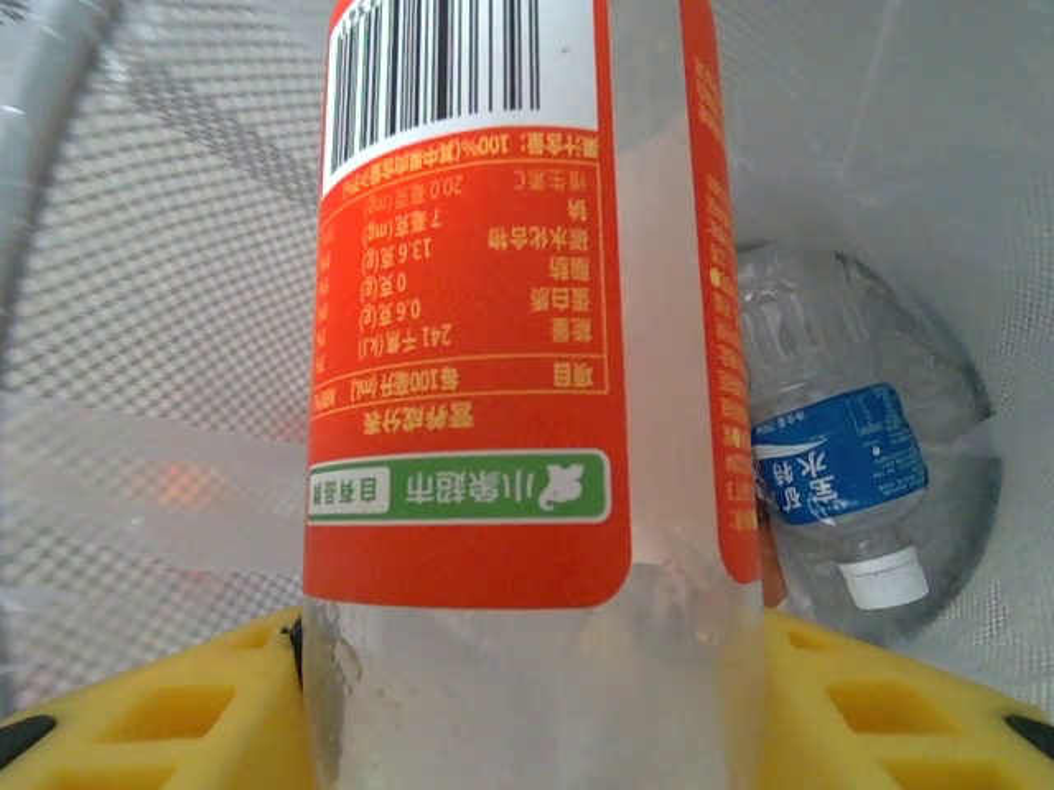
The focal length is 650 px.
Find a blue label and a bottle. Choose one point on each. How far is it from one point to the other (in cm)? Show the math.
Blue label: pixel (840, 456), depth ≈ 26.3 cm
Bottle: pixel (532, 604), depth ≈ 6.1 cm
Gap across the image ≈ 12.7 cm
Depth gap = 26.3 - 6.1 = 20.2 cm
Total distance = sqrt(gap across the image^2 + depth gap^2) = sqrt(12.7^2 + 20.2^2) = 23.9 cm
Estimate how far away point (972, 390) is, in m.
0.290
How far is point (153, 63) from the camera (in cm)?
12.1
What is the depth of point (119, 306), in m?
0.129
